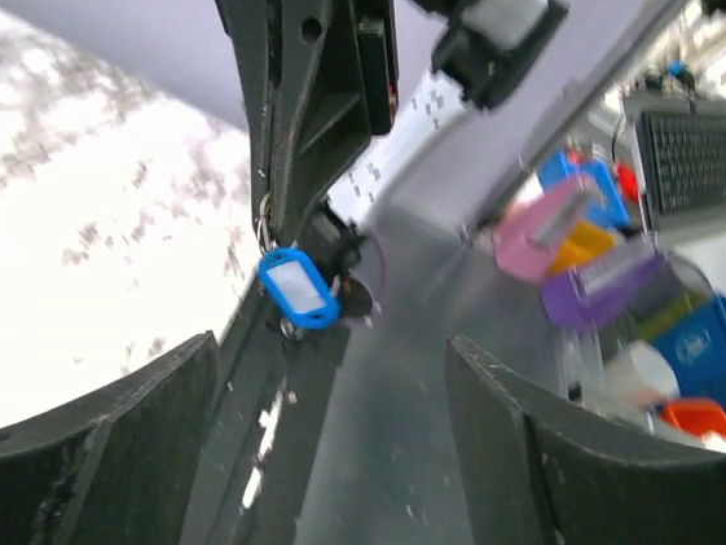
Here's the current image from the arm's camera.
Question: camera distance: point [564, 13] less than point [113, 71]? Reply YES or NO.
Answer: YES.

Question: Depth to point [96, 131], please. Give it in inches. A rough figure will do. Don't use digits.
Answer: Twenty-eight inches.

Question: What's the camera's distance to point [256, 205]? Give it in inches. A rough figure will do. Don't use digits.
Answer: Eight inches.

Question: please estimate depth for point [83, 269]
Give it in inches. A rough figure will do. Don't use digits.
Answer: Twenty-three inches.

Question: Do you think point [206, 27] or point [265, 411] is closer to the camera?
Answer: Point [265, 411].

